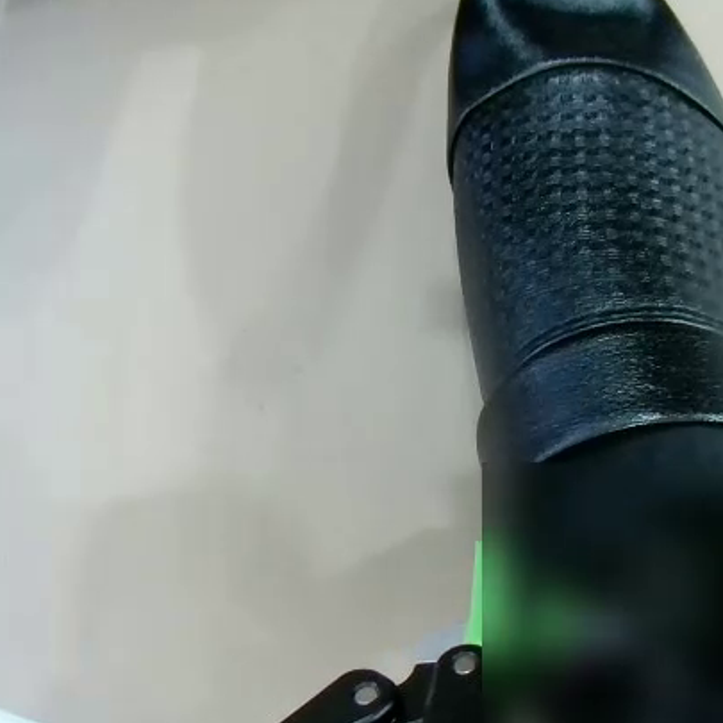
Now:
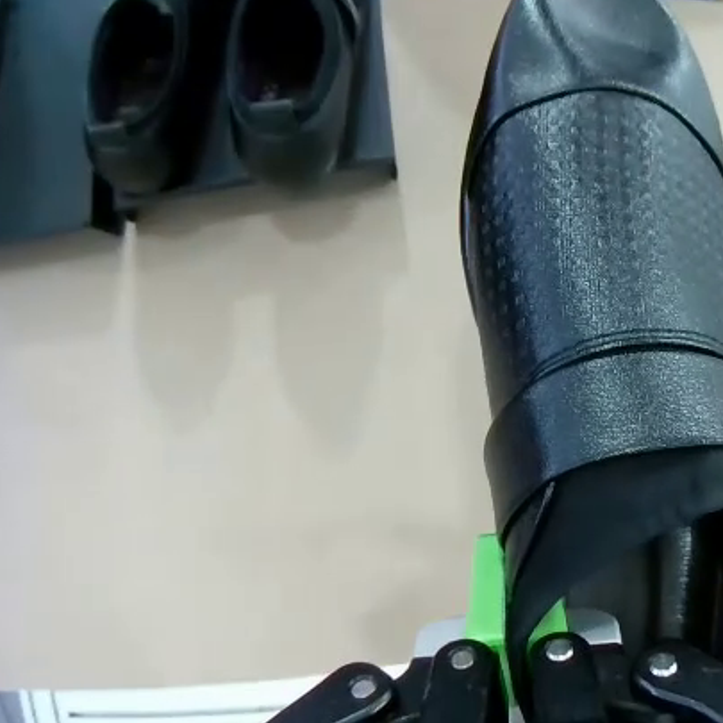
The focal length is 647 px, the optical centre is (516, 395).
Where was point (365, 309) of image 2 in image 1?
[374, 85]
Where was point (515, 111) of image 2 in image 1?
moved
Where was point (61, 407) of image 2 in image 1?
out of view
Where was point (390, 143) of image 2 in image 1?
out of view
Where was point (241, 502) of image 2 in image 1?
[75, 456]
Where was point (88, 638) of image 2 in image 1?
out of view
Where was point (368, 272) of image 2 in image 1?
[401, 7]
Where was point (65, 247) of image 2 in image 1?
out of view
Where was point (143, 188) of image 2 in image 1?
out of view
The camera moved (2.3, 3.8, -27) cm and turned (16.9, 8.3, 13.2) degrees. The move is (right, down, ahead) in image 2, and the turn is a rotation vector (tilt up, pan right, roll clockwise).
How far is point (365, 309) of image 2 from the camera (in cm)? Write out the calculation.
Same point in image 1: (374, 85)
Lens distortion: too large to triangulate
Depth by eye ≈ 46.8 cm
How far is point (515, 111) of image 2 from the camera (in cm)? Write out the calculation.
Same point in image 1: it moved, so can't triangulate
Depth by eye ≈ 14.0 cm
